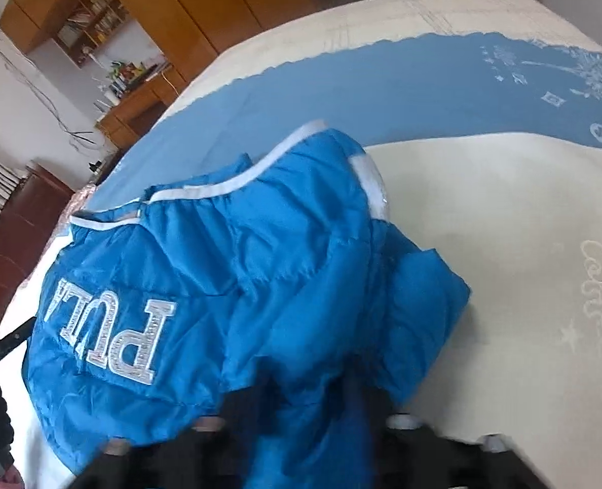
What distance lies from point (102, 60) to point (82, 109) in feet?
1.801

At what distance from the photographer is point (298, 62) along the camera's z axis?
0.486 meters

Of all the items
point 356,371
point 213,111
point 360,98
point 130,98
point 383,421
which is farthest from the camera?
point 130,98

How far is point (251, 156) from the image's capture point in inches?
13.51

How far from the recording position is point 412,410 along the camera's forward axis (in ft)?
0.439

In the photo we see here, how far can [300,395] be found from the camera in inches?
3.90

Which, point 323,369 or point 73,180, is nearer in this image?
point 323,369

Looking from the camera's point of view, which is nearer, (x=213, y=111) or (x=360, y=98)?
(x=360, y=98)

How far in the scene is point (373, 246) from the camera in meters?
0.134

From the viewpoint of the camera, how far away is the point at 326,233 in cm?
14.4

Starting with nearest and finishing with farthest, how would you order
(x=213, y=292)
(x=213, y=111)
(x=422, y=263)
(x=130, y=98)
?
(x=422, y=263), (x=213, y=292), (x=213, y=111), (x=130, y=98)

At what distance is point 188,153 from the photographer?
43.8 centimetres

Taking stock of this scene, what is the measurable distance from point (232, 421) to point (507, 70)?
0.410 metres

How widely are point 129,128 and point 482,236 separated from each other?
2.906 metres

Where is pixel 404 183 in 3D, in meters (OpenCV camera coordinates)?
(0.077, -0.048, 0.223)

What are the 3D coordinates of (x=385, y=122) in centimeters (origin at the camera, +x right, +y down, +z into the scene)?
(8.0, -12.0, 27.8)

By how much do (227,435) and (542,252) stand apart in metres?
0.189

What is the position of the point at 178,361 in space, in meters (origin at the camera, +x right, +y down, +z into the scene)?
(-0.063, 0.058, 0.141)

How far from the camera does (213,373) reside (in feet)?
0.442

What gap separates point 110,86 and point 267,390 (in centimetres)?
321.7

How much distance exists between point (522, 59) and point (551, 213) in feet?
0.887

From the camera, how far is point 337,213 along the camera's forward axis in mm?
146
